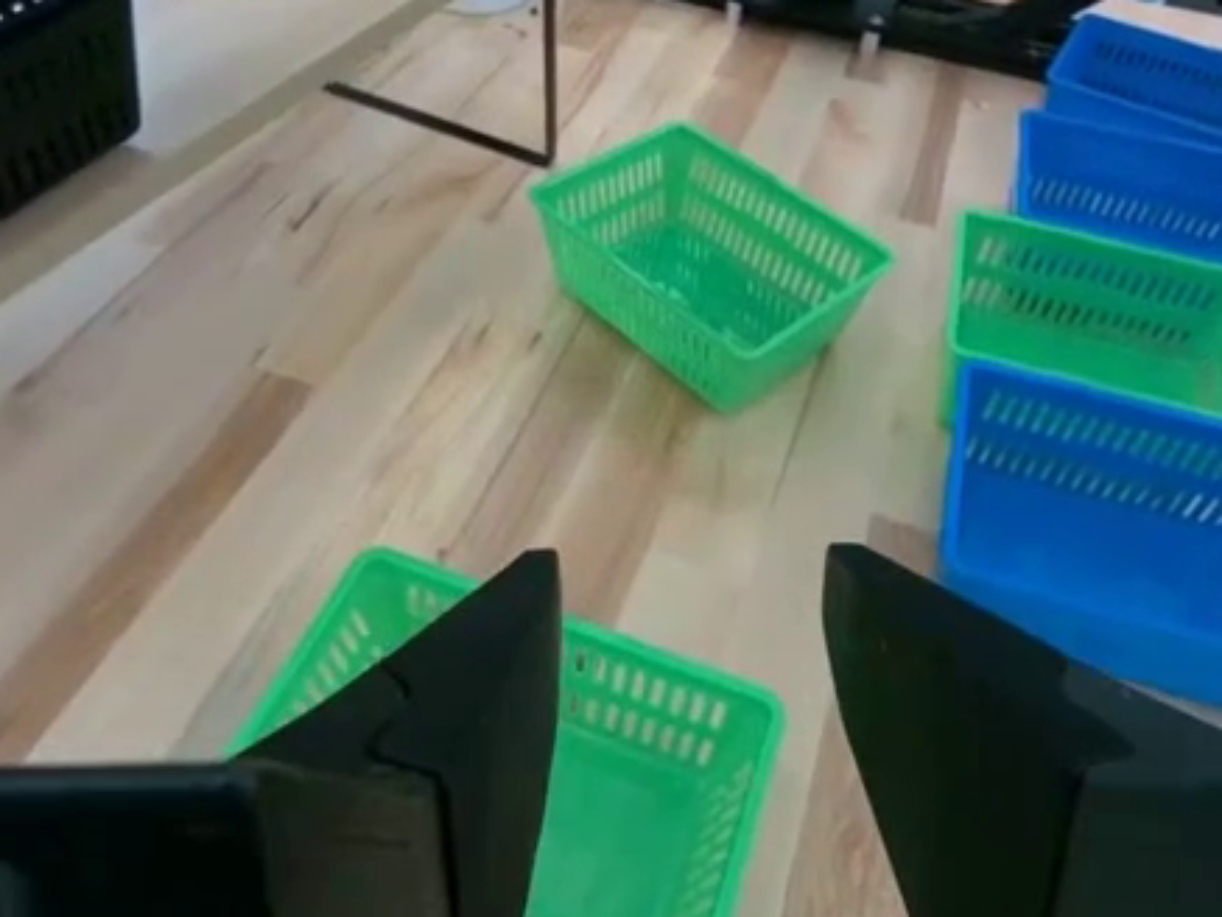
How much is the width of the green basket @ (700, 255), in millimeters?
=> 156 millimeters
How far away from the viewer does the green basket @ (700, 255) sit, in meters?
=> 0.518 meters
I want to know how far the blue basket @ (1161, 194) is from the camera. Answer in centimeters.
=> 53.8 centimeters
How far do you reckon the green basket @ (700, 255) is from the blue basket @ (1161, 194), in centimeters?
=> 28.3 centimeters
